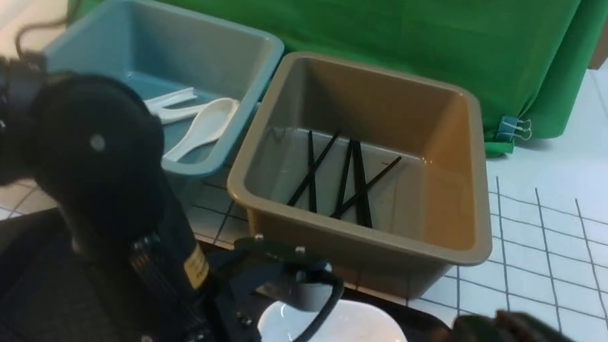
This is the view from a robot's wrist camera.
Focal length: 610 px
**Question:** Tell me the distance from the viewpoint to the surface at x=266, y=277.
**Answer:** Roughly 36.6 cm.

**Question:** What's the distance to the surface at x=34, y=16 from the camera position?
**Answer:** Roughly 66.0 cm.

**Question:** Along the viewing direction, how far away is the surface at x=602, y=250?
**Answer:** Roughly 70.3 cm.

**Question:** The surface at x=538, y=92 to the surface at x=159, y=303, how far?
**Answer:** Roughly 64.2 cm.

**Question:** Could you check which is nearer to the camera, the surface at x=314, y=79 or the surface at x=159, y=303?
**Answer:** The surface at x=159, y=303.

